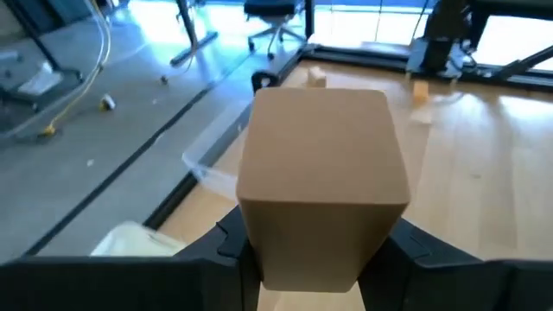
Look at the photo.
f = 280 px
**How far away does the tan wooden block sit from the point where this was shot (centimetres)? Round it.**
about 5 centimetres

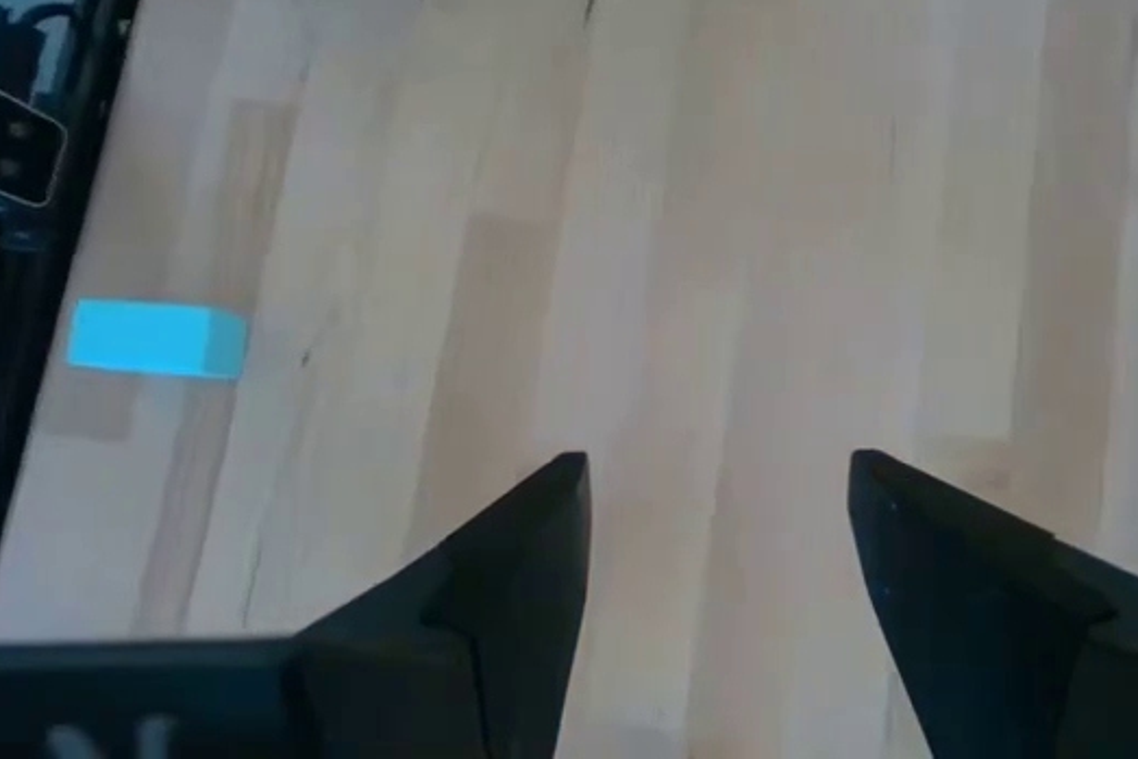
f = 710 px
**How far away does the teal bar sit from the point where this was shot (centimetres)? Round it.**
about 31 centimetres

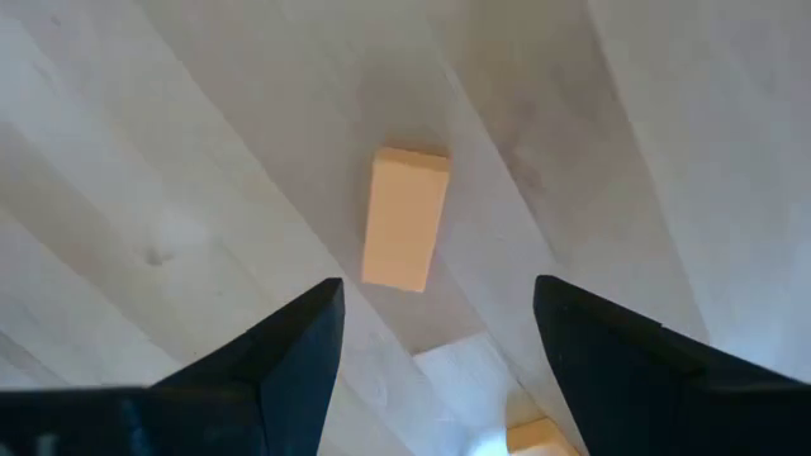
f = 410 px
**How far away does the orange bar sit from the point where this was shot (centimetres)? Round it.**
about 17 centimetres

